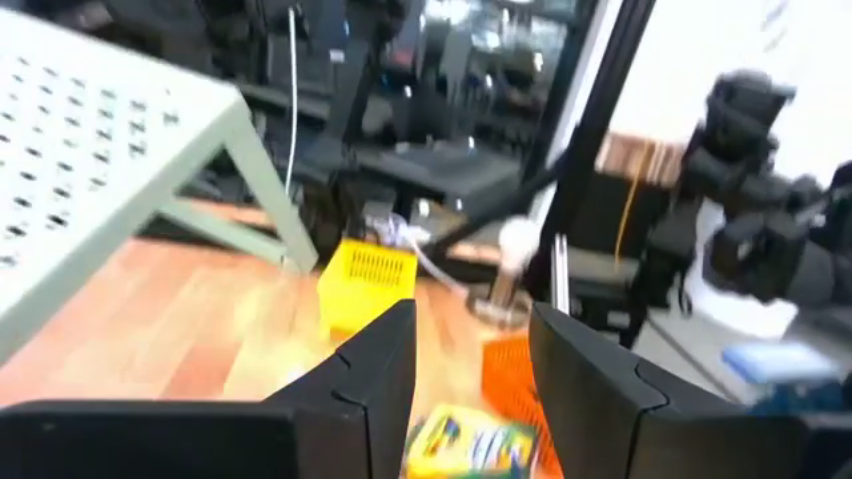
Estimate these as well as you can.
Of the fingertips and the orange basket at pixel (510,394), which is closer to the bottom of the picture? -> the orange basket at pixel (510,394)
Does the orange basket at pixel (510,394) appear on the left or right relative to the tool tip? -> right
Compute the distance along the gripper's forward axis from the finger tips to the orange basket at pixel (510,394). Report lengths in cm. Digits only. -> 25.9
